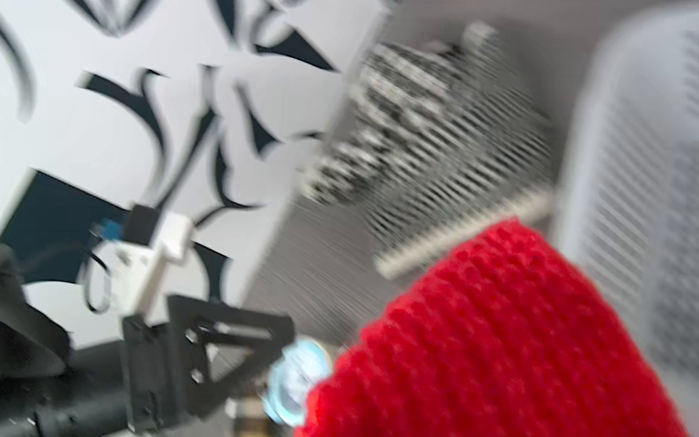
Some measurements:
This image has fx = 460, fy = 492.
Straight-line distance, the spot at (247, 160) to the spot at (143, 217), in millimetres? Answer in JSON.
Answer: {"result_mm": 336}
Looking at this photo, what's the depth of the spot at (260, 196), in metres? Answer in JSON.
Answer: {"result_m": 0.69}
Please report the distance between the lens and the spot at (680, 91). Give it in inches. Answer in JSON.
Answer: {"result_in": 14}
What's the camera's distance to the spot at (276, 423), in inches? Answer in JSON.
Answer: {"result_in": 21}
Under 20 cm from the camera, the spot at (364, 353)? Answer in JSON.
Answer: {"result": true}
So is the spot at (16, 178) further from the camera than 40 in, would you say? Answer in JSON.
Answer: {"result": false}
